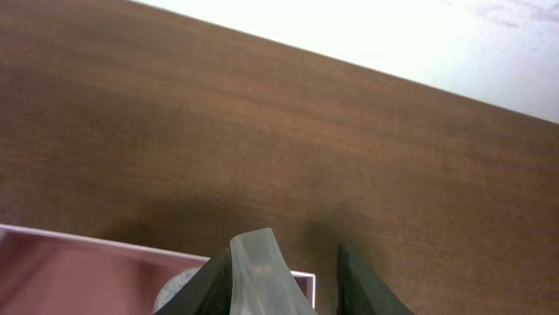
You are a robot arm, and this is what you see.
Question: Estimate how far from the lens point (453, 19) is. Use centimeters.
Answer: roughly 33.4 cm

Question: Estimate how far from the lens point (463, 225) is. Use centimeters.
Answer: roughly 33.0 cm

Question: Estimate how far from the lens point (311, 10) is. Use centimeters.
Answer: roughly 35.5 cm

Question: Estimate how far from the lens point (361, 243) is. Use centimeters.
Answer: roughly 29.6 cm

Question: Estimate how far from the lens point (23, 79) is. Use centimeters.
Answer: roughly 30.3 cm

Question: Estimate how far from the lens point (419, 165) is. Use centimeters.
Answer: roughly 35.6 cm

